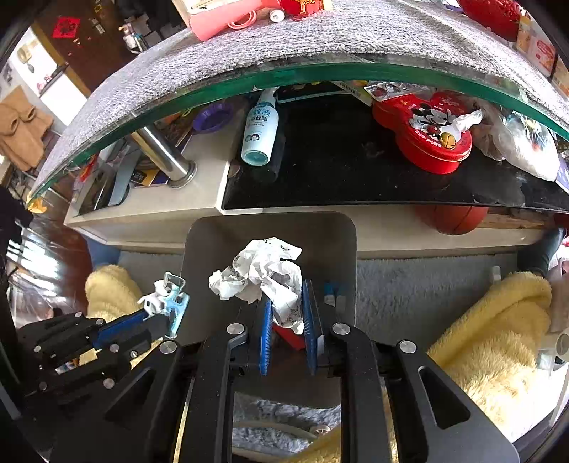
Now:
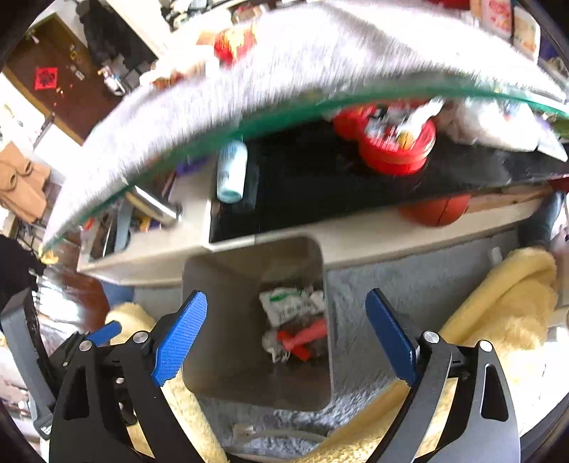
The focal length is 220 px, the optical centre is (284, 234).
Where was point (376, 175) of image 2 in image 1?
[411, 169]
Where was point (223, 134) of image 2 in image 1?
[310, 68]
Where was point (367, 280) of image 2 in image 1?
[372, 274]
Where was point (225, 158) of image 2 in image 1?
[256, 120]
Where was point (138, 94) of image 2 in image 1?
[170, 41]
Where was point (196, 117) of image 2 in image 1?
[269, 49]
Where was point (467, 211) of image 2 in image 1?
[479, 225]
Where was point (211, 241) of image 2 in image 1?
[224, 206]
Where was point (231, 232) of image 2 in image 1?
[250, 198]
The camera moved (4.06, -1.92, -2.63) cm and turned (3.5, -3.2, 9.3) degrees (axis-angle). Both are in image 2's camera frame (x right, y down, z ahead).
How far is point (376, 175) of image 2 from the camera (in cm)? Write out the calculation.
Same point in image 1: (411, 169)
Lens distortion: too large to triangulate
Depth by eye ≈ 26.0 cm
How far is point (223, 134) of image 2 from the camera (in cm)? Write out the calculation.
Same point in image 1: (310, 68)
Lens distortion: too large to triangulate
Depth by eye ≈ 11.6 cm
